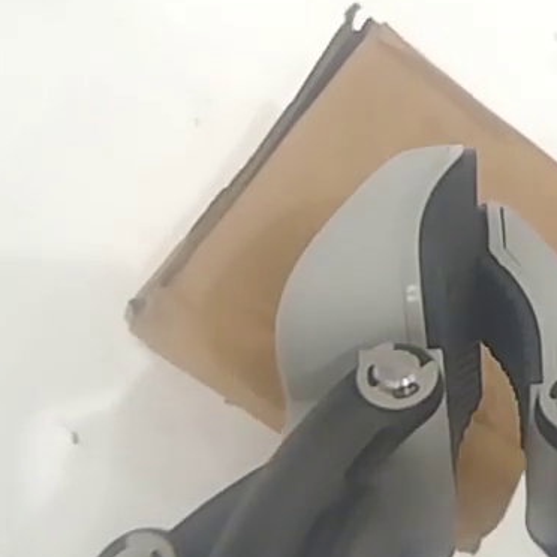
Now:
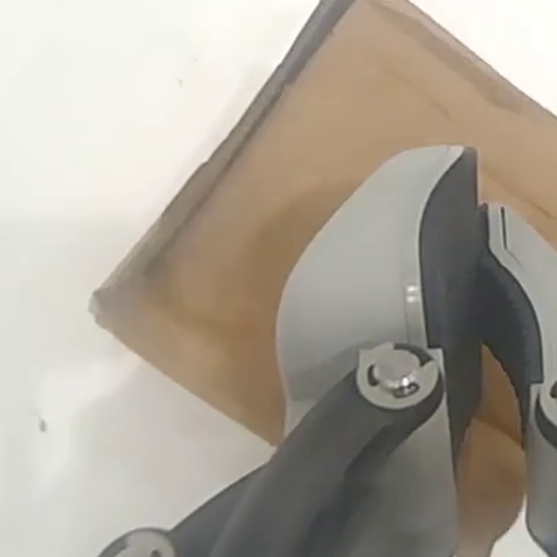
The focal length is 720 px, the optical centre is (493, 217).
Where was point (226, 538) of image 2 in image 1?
on the gripper
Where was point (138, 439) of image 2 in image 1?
[162, 450]
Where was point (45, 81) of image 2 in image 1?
[74, 123]
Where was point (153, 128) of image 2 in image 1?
[172, 164]
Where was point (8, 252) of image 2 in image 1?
[42, 280]
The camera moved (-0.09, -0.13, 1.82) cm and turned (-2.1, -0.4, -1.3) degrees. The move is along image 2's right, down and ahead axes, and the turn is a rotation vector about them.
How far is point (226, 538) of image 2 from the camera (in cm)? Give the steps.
In image 1: it moves with the camera, so can't triangulate
Depth: about 6.9 cm
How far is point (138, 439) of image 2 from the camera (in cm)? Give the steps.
In image 1: (162, 450)
Lens distortion: too large to triangulate
Depth: about 17.6 cm
